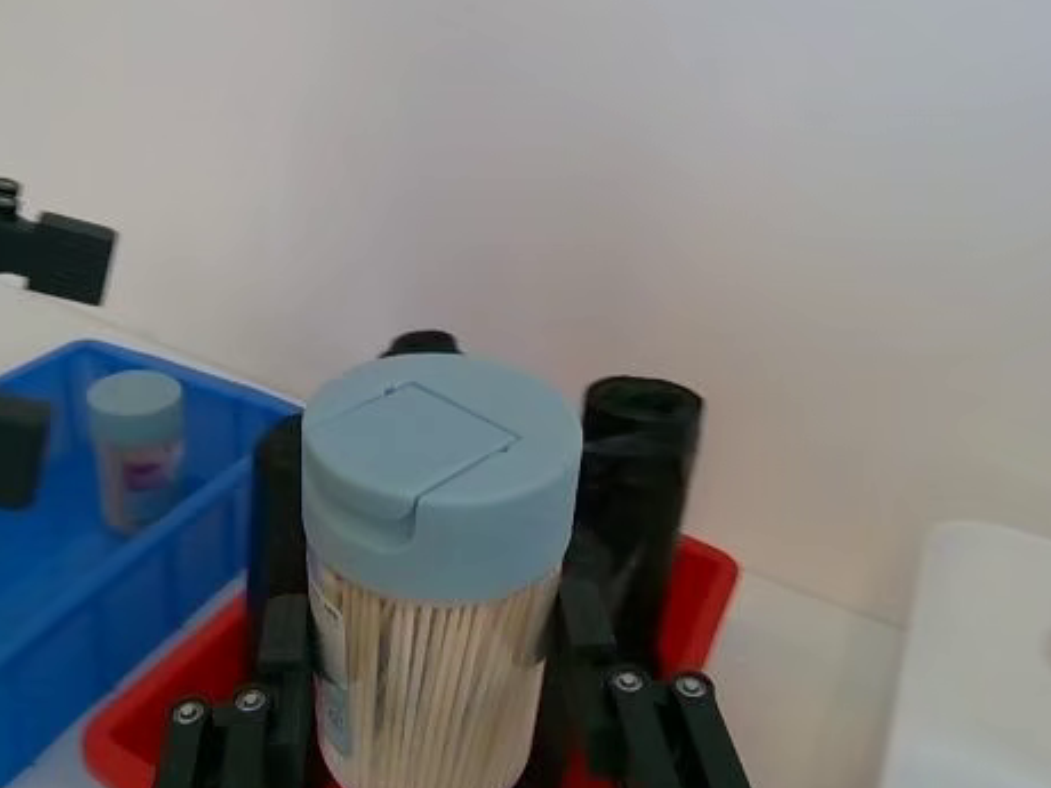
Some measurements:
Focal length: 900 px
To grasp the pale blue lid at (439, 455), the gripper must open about 4.3 cm.
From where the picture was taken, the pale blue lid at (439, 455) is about 14.0 cm away.
